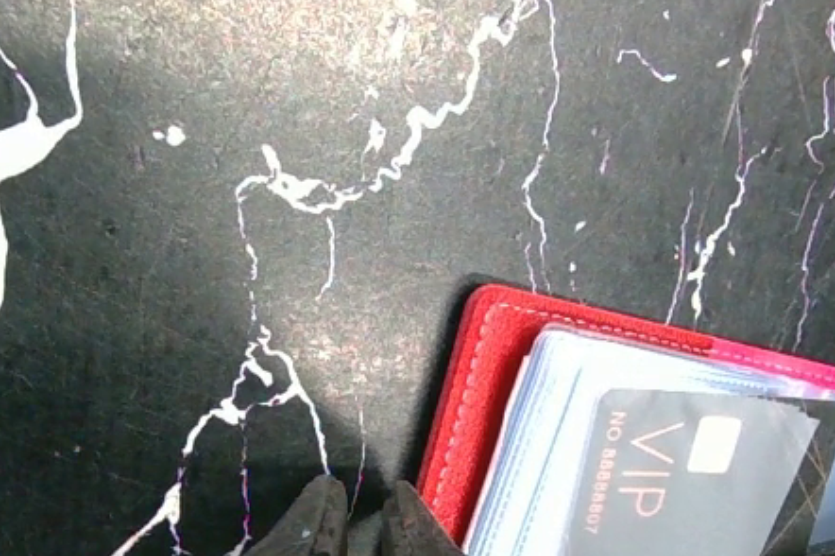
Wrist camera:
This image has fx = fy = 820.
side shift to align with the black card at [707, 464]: 7.0 cm to the right
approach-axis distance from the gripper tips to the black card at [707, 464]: 1.3 cm
